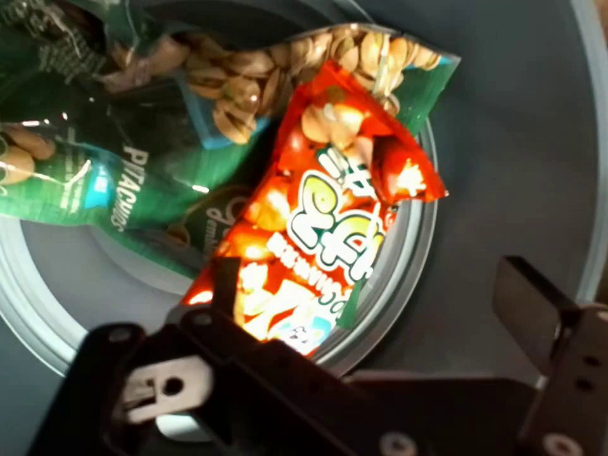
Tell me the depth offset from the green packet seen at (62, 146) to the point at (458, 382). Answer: -7.6 centimetres.
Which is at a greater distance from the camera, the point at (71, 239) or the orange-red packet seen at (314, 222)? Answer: The point at (71, 239).
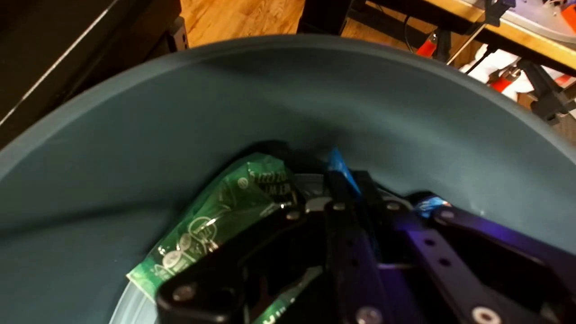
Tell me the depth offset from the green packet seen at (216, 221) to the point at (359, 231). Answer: -7.3 centimetres.
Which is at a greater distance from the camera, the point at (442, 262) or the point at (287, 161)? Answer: The point at (287, 161).
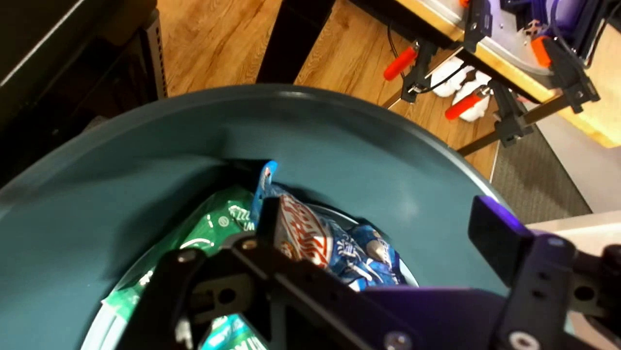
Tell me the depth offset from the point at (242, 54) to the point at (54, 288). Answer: -114.5 centimetres.
